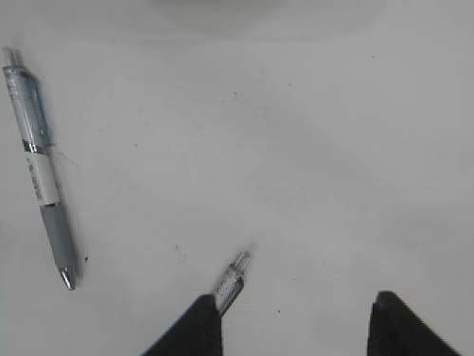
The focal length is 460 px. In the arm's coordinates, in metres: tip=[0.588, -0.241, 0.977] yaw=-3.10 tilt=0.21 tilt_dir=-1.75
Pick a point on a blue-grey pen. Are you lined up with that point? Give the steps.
Blue-grey pen: at (24, 85)
Where the gripper would land: (275, 185)
Offset right in the picture ~ -0.148 m
Offset up in the picture ~ 0.062 m
Picture right, in the arm's axes = (cos(yaw), sin(yaw)) = (cos(-3.10), sin(-3.10)) = (-0.999, -0.042)
Picture up, in the arm's axes = (-sin(yaw), cos(yaw)) = (0.042, -0.999)
Move = offset right * picture right + offset up * picture up = -0.148 * (-0.999, -0.042) + 0.062 * (0.042, -0.999) = (0.150, -0.056) m
Target = tip + move = (0.588, -0.241) + (0.150, -0.056) = (0.738, -0.297) m
Length of the move = sqrt(0.150**2 + (-0.056)**2) = 0.160 m
Lined up (within 0.02 m)? 0.160 >= 0.02, so no
